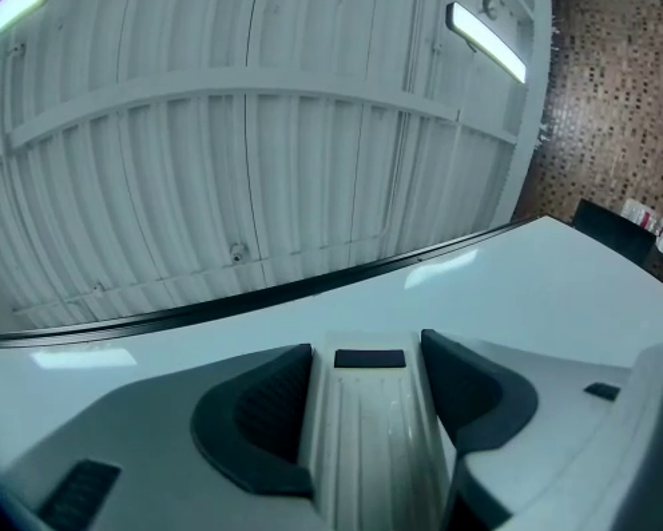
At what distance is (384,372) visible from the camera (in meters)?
0.09

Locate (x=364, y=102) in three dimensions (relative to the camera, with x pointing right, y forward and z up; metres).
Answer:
(0.170, 0.988, 0.996)

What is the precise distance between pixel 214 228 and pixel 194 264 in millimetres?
299

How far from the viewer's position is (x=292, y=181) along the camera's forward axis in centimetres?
118.0

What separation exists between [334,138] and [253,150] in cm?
49.3

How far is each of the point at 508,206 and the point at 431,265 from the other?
2.67 m

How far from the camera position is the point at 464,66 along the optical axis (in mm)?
960

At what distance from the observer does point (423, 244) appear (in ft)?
6.50

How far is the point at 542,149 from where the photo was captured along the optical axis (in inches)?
48.02

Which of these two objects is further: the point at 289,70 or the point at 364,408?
the point at 289,70

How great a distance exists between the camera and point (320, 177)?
48.18 inches

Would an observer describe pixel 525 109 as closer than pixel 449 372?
No

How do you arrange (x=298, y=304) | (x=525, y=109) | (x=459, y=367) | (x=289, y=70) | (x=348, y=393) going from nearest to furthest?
(x=459, y=367) → (x=348, y=393) → (x=298, y=304) → (x=289, y=70) → (x=525, y=109)

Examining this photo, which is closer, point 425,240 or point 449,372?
point 449,372

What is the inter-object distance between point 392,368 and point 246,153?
1233mm

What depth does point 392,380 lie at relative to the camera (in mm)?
86

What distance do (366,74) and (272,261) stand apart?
4.617 feet

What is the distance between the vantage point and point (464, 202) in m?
1.86

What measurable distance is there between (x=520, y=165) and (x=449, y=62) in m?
1.45

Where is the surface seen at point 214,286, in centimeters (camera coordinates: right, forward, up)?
(-84.1, 139.5, -16.5)

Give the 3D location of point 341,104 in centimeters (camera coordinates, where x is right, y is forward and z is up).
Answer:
(3.0, 99.2, 95.9)

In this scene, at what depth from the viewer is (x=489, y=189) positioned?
1901 mm

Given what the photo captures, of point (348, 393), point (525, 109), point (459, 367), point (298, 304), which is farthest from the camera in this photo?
point (525, 109)
